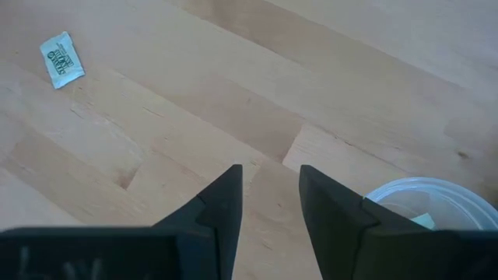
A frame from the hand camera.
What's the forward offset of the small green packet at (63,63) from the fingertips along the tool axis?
~18.8 cm
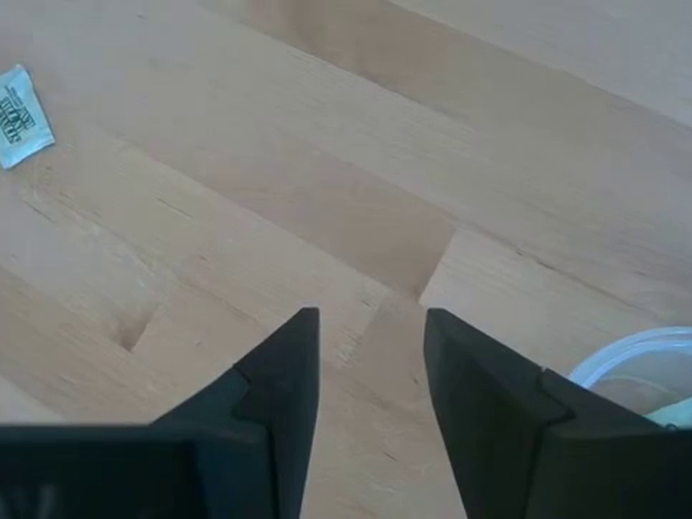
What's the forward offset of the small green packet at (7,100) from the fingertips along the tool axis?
~20.2 cm
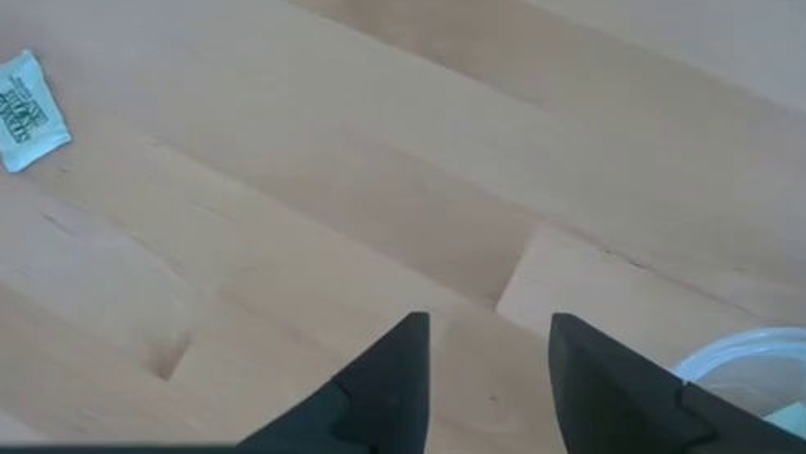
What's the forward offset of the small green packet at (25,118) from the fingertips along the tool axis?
~18.1 cm
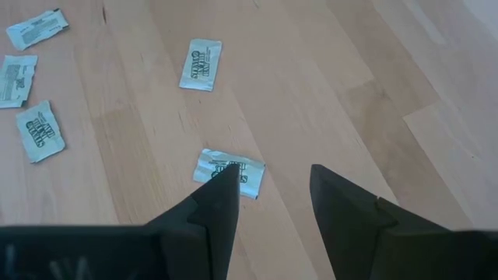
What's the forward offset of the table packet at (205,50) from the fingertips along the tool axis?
~19.5 cm
